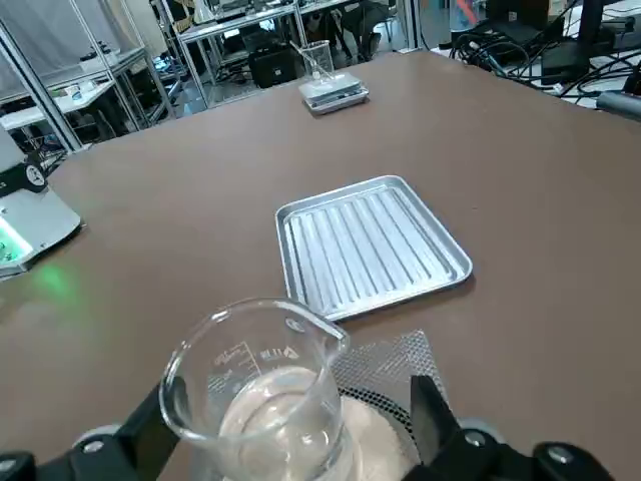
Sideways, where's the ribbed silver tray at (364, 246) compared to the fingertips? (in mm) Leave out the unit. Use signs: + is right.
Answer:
60
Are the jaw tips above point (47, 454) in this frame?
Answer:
yes
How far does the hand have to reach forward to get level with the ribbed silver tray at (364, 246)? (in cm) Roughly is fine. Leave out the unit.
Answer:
33
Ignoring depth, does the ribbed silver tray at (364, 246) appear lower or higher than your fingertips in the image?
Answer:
higher
